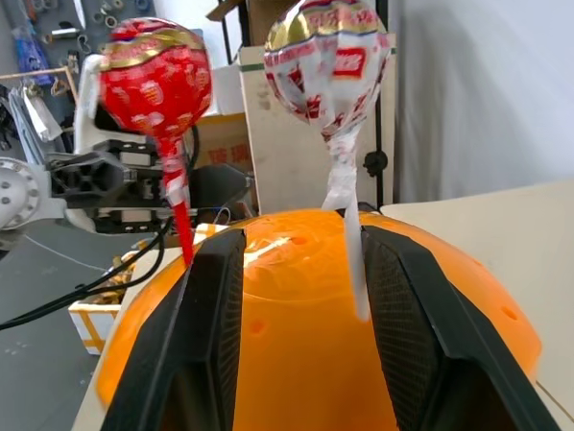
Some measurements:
How far into the scene is the white-stick lollipop near (330, 55), counting from the camera?
Roughly 103 millimeters.
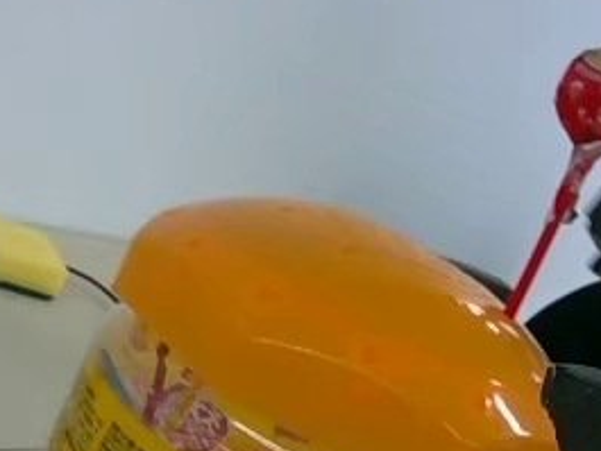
How far into the scene is the point at (311, 409), counting from the camera?
Roughly 163 millimeters.
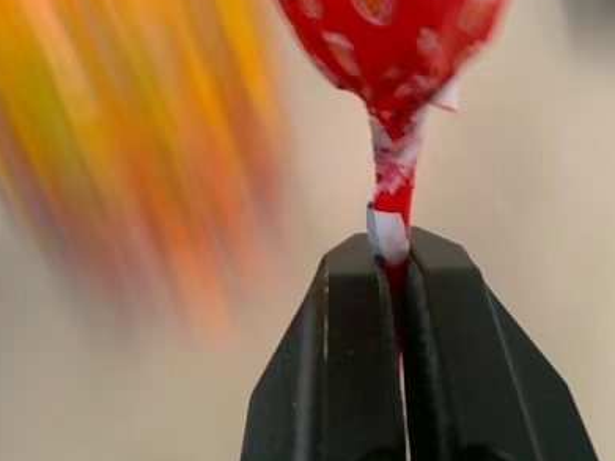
How far into the scene is the point at (425, 62), counting from the camera?
Roughly 75 millimeters.
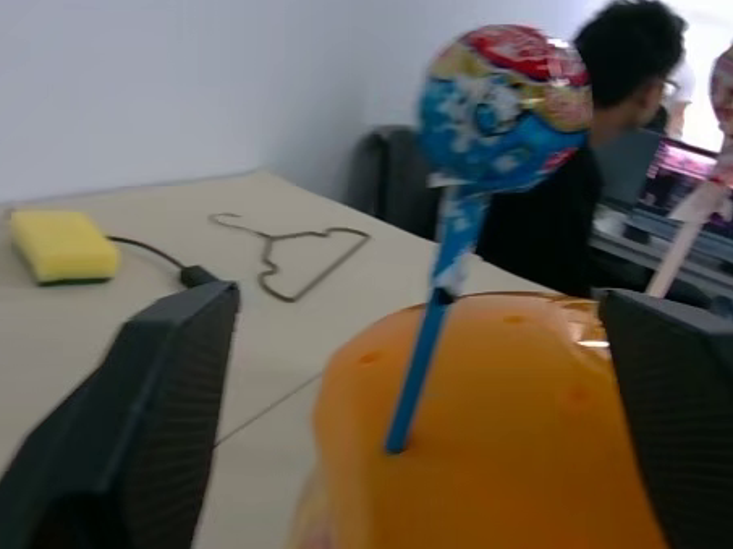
How far into the scene is the point at (688, 311), counting from the camera?
Roughly 93 millimeters.
